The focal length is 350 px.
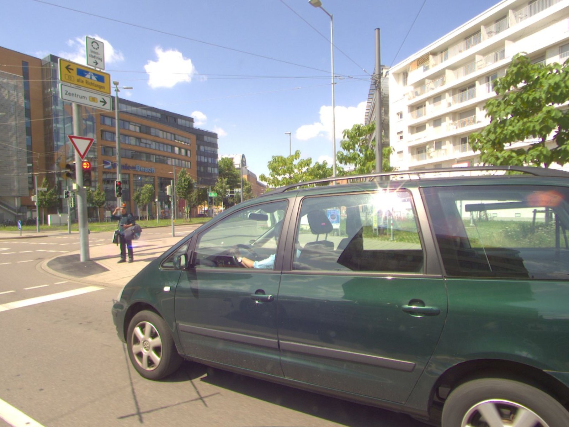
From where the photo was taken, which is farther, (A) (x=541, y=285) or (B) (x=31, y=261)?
(B) (x=31, y=261)

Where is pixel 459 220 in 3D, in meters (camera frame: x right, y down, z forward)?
(1.05, 0.04, 2.13)

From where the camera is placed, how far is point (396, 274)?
375 cm

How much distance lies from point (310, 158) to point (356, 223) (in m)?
24.3

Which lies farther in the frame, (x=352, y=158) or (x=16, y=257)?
(x=352, y=158)

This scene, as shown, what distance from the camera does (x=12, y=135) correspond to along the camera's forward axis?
54705 mm

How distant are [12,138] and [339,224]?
71.4 metres

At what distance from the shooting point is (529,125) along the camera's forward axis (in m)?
10.3

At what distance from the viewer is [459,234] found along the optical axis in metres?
1.99

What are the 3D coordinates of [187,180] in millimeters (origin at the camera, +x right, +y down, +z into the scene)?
(-11032, -3632, 39432)

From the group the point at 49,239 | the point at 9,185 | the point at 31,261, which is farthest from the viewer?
the point at 9,185

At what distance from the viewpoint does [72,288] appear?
7.40m

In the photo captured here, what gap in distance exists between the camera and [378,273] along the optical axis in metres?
3.74

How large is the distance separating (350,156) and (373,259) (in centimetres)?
1585

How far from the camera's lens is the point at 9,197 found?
2204 inches

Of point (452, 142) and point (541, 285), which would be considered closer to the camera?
point (541, 285)

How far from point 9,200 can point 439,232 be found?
7089 centimetres

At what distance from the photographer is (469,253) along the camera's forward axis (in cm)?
199

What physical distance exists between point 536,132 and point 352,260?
10.00 m

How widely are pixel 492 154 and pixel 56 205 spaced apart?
70.6 m

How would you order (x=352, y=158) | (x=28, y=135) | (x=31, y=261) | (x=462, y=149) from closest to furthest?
(x=31, y=261)
(x=352, y=158)
(x=462, y=149)
(x=28, y=135)

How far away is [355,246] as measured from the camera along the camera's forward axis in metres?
3.24

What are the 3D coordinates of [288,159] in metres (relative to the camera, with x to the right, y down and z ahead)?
(0.36, -4.31, 29.10)
